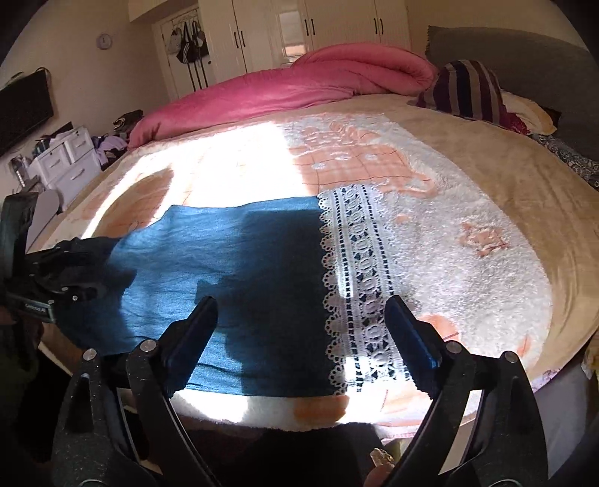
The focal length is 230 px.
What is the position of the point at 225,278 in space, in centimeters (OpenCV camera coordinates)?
(-6.8, 3.4, 20.2)

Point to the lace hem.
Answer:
(359,281)

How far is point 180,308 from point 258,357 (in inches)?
3.52

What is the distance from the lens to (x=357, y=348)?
0.444ft

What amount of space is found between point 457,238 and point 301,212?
0.558 feet

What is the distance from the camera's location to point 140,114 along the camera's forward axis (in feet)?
5.781

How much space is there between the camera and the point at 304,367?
0.139 meters

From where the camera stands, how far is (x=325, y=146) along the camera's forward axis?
42.3 centimetres

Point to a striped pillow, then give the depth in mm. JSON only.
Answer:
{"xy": [468, 90], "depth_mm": 563}

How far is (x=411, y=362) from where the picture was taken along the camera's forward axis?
0.074 metres

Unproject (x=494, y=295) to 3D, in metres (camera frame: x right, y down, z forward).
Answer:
(0.171, 0.048, 0.145)

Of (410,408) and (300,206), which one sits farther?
(300,206)

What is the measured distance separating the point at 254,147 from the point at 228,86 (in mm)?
838

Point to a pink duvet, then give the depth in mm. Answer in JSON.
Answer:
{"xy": [300, 90], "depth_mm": 780}

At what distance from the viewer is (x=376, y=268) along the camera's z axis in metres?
0.166

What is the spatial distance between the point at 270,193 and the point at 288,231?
11.3 centimetres

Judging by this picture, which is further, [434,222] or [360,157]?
[360,157]

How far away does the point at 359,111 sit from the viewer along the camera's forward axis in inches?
26.34

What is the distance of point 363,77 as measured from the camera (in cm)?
90.6

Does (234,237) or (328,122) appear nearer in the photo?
(234,237)
